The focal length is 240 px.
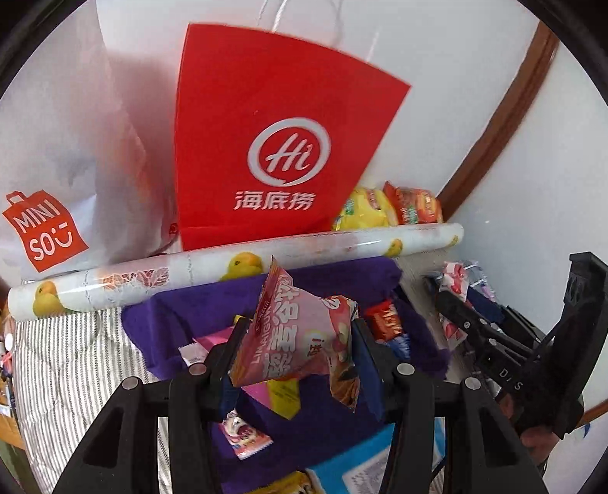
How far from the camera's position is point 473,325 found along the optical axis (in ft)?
0.439

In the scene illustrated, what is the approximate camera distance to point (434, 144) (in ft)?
1.510

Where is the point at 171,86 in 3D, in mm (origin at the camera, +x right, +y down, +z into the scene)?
(-155, -196, 202)

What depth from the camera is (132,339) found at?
0.627ft

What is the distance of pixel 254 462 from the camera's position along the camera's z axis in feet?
0.495

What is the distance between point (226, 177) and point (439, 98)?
441 mm

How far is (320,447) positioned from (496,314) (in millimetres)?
214

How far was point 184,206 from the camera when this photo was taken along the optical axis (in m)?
0.230

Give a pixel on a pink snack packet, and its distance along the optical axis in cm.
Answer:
[295, 335], 9.3 cm

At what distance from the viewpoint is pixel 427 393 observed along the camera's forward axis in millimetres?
58

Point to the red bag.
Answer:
[274,150]

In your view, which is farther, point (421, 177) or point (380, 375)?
point (421, 177)

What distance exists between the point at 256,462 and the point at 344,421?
0.105m

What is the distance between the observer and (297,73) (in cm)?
15.8

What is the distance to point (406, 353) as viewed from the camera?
269 mm

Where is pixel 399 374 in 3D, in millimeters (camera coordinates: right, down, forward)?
(34, 44, 69)

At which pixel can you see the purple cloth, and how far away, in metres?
(189,308), 0.227 metres

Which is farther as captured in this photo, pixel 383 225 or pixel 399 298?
pixel 383 225

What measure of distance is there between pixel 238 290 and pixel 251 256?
1.61 inches

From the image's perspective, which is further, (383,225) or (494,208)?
(494,208)
